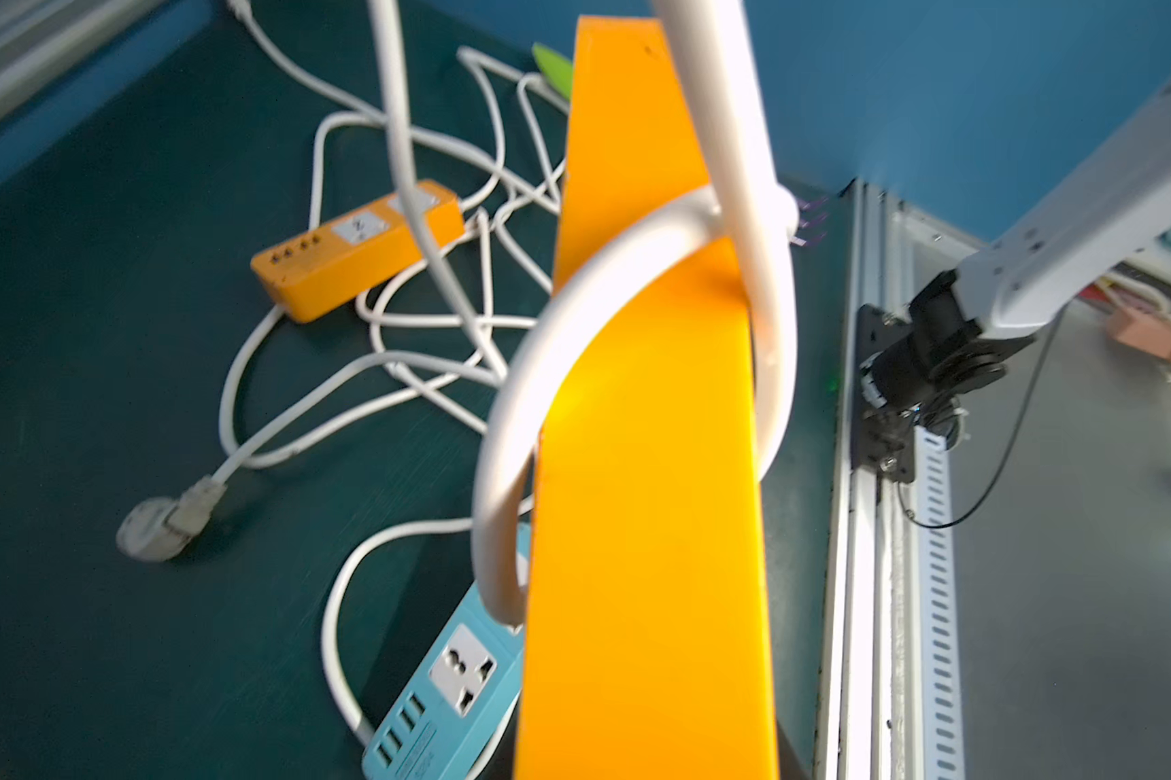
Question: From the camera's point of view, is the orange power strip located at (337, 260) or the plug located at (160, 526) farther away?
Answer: orange power strip

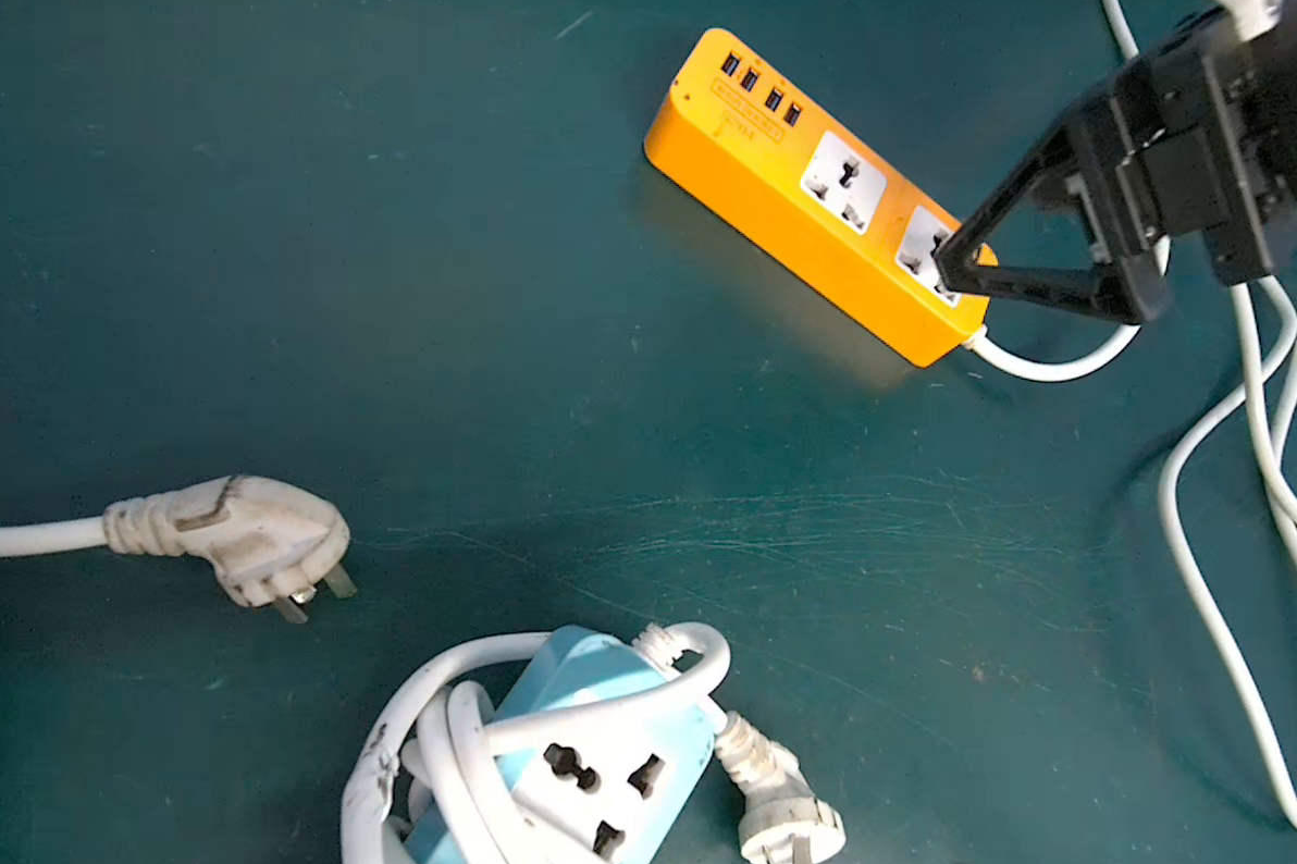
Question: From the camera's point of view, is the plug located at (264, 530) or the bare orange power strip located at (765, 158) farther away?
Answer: bare orange power strip

